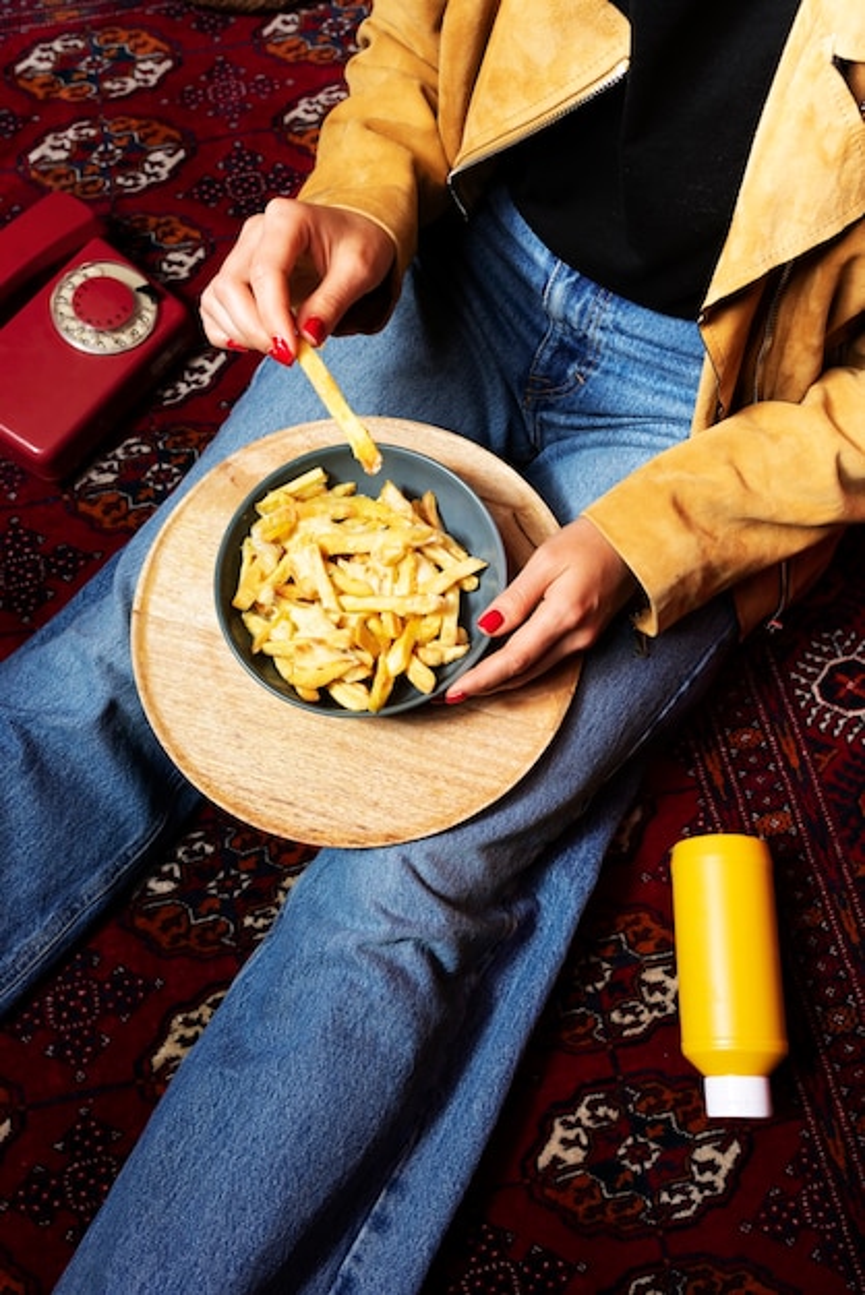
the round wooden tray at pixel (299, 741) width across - 28.0 centimeters
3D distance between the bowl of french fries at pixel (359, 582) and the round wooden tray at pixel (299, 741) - 11.0 centimeters
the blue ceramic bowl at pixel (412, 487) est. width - 18.7 centimeters
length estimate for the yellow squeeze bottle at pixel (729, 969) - 20.5 centimeters
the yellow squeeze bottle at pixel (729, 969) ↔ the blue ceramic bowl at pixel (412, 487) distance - 42.5 centimeters
